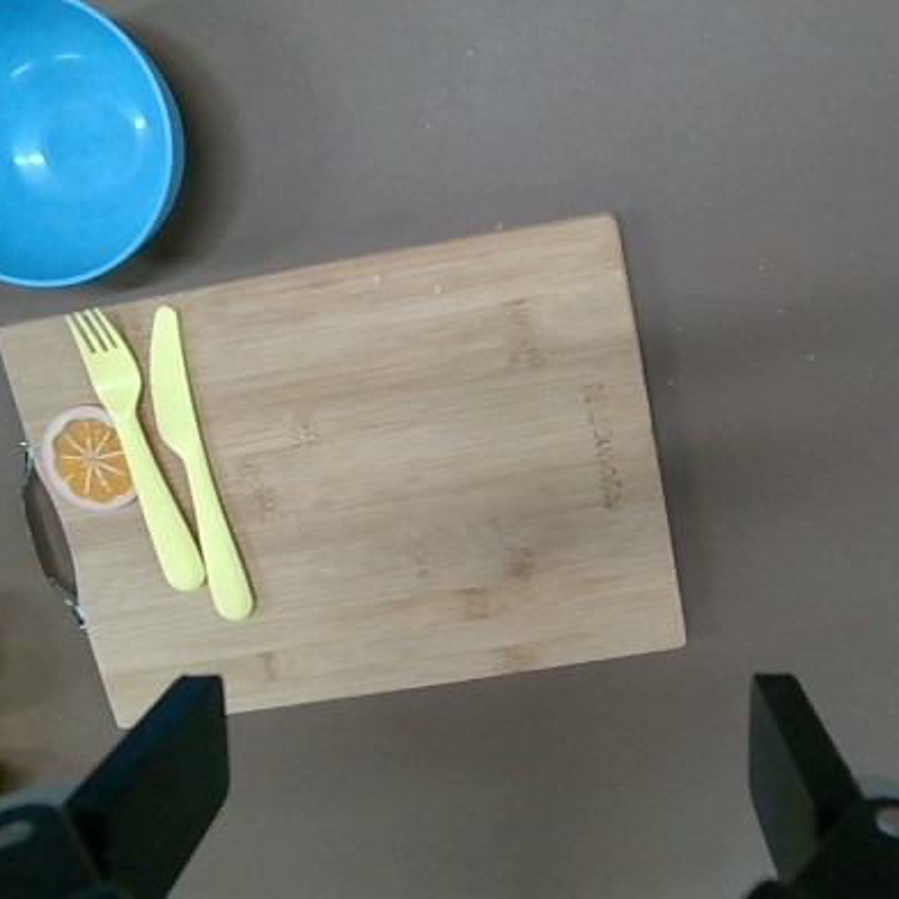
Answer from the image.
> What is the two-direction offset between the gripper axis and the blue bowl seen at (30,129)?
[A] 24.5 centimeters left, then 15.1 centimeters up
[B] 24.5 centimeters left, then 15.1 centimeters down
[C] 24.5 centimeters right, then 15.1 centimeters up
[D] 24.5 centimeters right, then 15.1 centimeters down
[A] 24.5 centimeters left, then 15.1 centimeters up
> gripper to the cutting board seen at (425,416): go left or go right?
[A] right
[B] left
[B] left
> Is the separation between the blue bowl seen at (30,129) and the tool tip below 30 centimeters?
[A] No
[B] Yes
[A] No
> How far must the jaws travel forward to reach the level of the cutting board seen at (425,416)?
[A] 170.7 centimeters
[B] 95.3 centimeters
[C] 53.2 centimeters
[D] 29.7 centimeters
[D] 29.7 centimeters
